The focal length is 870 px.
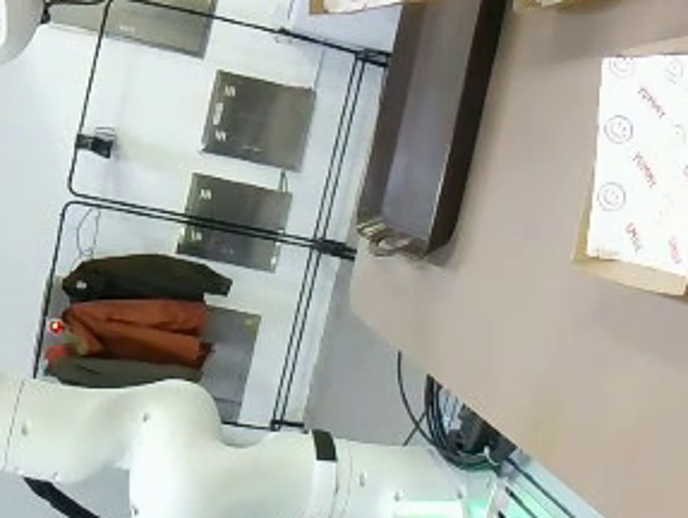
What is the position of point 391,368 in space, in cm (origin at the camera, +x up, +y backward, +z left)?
(-44.0, -349.8, -19.6)

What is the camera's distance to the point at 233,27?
4354 mm

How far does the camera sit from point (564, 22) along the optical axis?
0.696 meters

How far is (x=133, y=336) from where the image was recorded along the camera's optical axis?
404.5cm

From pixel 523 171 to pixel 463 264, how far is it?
0.120 metres

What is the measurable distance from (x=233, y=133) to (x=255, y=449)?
3.584 metres

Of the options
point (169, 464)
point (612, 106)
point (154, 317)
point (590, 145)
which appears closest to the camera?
point (612, 106)

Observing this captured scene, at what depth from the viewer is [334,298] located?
4.569 metres

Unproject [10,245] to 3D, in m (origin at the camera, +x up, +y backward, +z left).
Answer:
(0.085, -4.147, 1.668)

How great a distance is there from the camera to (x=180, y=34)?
169.00 inches

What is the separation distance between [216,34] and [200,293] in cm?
133.0

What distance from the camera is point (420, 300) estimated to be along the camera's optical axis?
0.902 meters

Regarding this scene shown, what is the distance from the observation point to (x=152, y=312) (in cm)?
412.0

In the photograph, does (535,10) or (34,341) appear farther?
(34,341)

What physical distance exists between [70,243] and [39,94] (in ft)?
2.540

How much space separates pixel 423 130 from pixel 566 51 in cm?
31.0

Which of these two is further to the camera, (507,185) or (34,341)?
(34,341)

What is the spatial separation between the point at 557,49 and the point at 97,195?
3.809m

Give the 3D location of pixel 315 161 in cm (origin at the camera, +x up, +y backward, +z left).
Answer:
(50.7, -450.8, 14.7)

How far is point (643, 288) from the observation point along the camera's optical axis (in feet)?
1.720

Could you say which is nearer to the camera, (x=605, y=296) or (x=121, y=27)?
(x=605, y=296)

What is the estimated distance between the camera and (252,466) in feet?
3.059

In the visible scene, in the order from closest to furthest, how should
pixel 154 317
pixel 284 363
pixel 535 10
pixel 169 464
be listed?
pixel 535 10 → pixel 169 464 → pixel 154 317 → pixel 284 363
